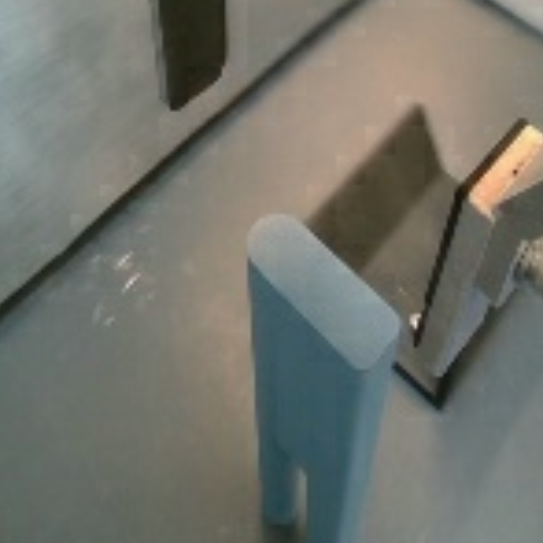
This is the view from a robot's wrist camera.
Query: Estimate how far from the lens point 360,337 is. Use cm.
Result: Approx. 16.5 cm.
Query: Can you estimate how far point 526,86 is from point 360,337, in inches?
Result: Approx. 14.3 in.
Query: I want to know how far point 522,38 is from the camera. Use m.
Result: Approx. 0.489 m.
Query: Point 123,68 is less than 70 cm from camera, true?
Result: Yes.
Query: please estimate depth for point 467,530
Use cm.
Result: Approx. 28.9 cm.
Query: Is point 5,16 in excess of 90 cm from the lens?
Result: No.
